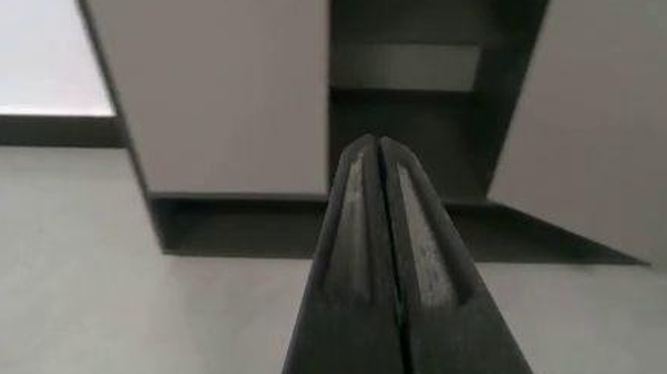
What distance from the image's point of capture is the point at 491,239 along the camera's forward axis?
68.0 cm

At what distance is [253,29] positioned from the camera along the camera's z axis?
0.434 metres

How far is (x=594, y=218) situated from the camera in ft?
1.708

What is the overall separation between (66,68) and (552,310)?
773 millimetres

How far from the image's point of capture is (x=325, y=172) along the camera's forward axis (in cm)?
55.9

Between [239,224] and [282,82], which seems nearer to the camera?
[282,82]

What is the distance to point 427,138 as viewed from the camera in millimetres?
653

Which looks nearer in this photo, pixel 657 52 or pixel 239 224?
pixel 657 52

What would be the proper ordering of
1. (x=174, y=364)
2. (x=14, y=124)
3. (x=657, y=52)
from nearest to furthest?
(x=657, y=52) → (x=174, y=364) → (x=14, y=124)

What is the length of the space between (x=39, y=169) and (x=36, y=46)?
19.6cm

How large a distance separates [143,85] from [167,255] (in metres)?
0.283

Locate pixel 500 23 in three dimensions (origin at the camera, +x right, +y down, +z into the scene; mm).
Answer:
(179, -174, 526)

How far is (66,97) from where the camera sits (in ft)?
2.620

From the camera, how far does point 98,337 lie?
59.7cm

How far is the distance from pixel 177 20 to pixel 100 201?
428mm

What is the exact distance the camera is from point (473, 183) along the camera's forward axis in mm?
597

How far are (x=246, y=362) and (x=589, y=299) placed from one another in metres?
0.437

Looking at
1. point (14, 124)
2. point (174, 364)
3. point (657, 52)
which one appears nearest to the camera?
point (657, 52)

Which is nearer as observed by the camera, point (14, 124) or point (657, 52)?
point (657, 52)

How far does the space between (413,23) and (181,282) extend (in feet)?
1.406

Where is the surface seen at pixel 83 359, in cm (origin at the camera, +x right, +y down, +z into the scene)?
(-28.7, 19.8, 57.7)

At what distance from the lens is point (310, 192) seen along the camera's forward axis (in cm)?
58.0

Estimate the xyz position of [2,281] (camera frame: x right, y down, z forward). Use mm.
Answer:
(-434, 124, 656)
